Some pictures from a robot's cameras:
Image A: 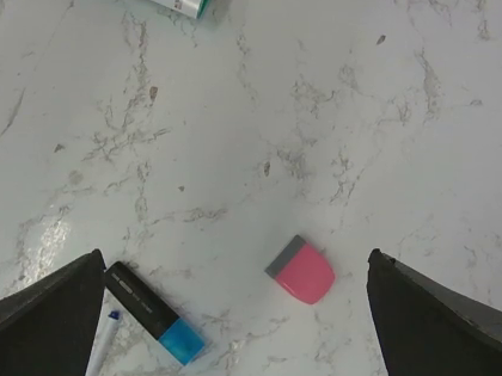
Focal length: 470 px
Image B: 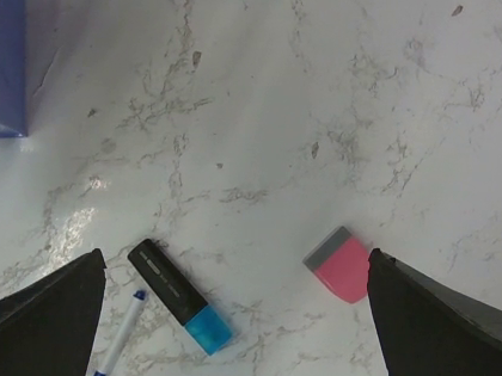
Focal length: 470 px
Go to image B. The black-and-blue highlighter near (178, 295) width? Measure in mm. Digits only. 26
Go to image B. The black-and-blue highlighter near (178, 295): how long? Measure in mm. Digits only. 105
